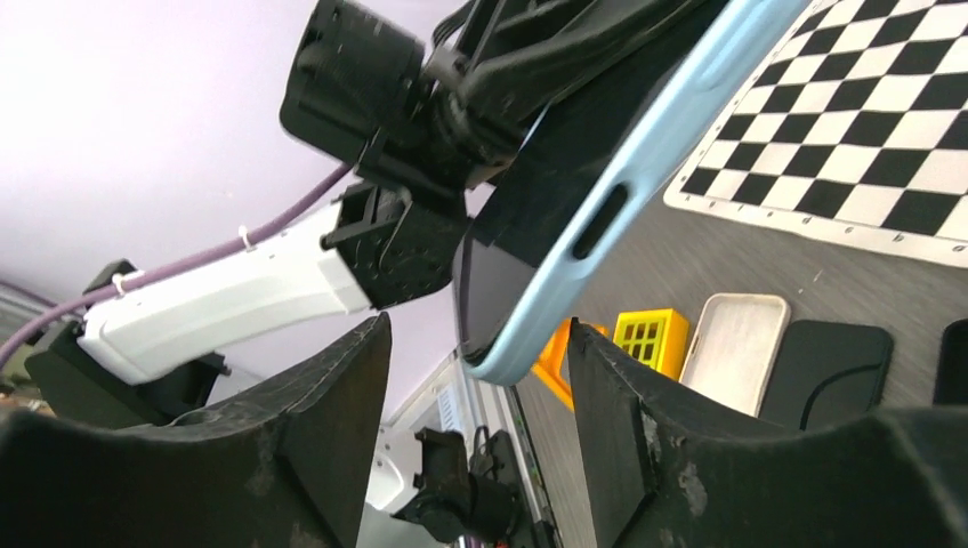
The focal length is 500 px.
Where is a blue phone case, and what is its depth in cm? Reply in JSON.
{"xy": [751, 25], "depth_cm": 8.9}
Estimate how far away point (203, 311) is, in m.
0.30
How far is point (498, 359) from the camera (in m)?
0.12
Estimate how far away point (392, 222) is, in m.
0.26
